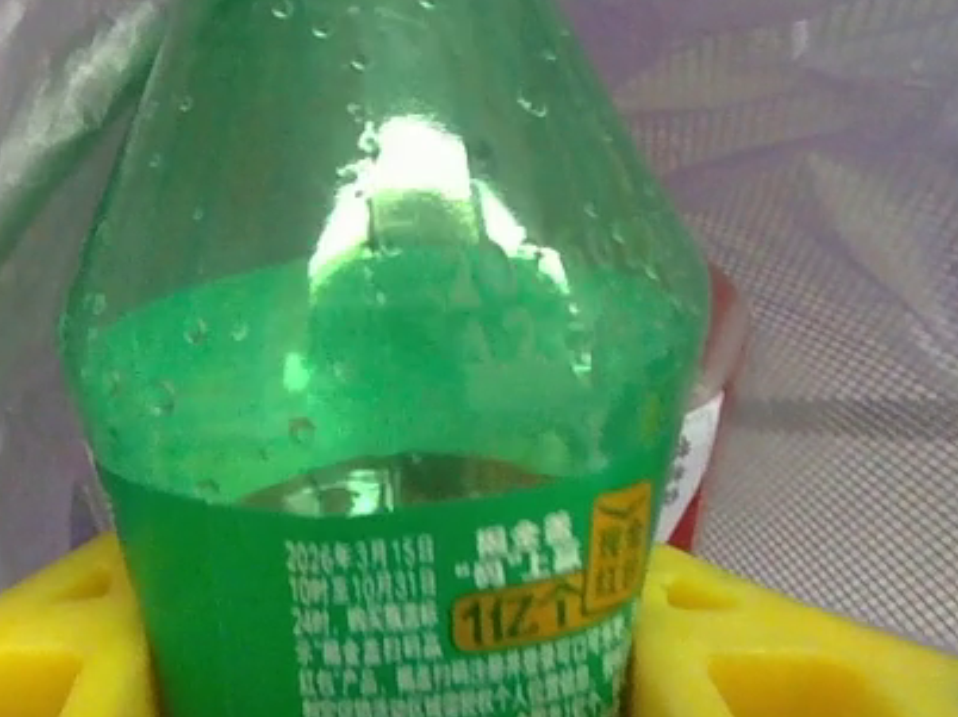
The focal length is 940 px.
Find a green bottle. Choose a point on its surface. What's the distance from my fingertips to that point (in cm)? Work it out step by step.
Where the fingertips would meet: at (397, 602), depth ≈ 9.3 cm
Green bottle: at (389, 306), depth ≈ 6.1 cm
Forward = object depth - fingertip depth = 6.1 - 9.3 = -3.2 cm
Right of the fingertips ≈ -0.1 cm
Down from the fingertips ≈ -3.1 cm
Total distance = √(forward² + right² + down²) = √((-3.2)² + (-0.1)² + (-3.1)²) = 4.5 cm
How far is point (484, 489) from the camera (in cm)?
6.1
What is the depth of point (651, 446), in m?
0.068
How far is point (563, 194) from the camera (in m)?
0.068
